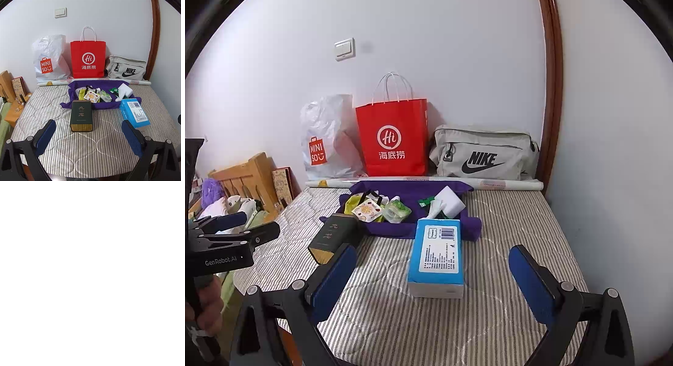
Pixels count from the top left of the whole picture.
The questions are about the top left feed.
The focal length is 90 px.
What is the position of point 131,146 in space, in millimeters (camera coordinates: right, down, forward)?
(46, 60, 71)

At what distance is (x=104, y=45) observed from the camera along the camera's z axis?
1.629 ft

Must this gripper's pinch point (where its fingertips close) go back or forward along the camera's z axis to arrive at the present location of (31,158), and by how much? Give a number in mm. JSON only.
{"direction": "back", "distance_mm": 92}

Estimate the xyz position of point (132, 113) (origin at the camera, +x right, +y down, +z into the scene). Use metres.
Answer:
(0.168, 0.091, 0.306)

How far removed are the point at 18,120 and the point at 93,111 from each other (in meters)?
0.407

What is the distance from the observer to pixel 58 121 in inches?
13.32

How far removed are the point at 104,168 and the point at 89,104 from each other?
0.833 ft

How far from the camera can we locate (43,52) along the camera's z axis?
441mm

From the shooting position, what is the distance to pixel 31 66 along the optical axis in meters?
0.616

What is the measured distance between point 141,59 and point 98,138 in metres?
0.780

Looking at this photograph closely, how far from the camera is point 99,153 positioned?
23.6cm

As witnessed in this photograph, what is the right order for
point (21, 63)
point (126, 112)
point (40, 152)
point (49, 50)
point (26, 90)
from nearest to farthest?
1. point (40, 152)
2. point (126, 112)
3. point (49, 50)
4. point (21, 63)
5. point (26, 90)

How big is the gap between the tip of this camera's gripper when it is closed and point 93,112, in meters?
0.265

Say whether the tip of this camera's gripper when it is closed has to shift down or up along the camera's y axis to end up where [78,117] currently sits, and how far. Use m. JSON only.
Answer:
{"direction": "down", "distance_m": 0.050}

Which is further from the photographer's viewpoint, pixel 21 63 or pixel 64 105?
pixel 21 63

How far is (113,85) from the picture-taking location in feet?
1.783

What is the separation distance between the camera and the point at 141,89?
56.1cm

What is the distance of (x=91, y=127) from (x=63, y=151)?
0.449 ft

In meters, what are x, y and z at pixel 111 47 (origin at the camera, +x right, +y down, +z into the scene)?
(0.170, -0.347, 0.612)

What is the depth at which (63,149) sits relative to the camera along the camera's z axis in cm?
24.0

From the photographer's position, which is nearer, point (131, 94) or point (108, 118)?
point (108, 118)

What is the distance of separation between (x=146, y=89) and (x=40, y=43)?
0.814 metres

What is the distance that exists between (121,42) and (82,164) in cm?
79.3

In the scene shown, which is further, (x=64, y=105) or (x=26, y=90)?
(x=26, y=90)

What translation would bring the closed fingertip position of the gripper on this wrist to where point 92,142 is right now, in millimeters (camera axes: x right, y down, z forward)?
(10, 144, 143)

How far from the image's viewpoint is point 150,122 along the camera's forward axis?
328 millimetres

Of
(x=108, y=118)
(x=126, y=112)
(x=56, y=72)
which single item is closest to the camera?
(x=126, y=112)
